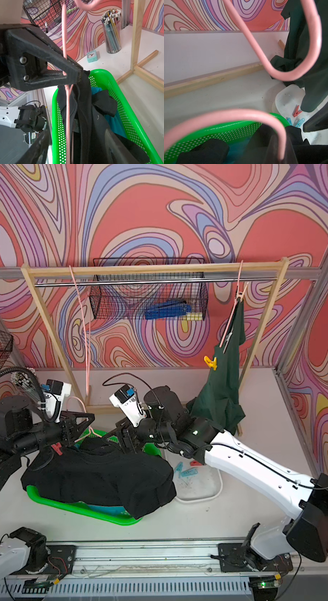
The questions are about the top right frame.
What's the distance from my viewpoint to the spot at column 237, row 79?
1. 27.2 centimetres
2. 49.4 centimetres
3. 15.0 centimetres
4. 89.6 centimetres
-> 2.
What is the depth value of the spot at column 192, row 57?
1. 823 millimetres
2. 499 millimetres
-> 2.
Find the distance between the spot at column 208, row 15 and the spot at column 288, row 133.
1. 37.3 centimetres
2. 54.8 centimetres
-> 2.
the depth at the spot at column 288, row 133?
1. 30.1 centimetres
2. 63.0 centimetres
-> 1.
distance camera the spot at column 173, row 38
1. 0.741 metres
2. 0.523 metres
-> 2.
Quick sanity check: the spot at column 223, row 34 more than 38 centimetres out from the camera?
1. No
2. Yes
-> 2.
